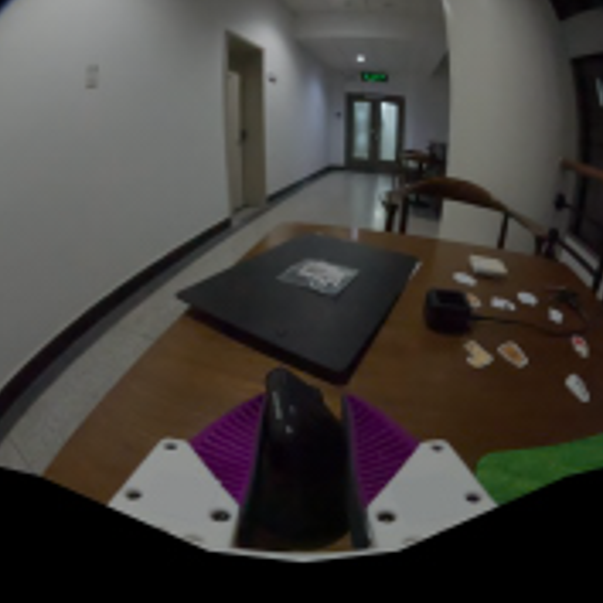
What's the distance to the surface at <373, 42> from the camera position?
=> ~3.114 m.
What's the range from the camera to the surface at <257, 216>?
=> ~3.406 m.
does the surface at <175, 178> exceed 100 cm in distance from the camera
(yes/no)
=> Yes.
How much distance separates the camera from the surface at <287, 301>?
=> ~0.354 m.
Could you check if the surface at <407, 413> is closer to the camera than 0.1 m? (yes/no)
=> No.
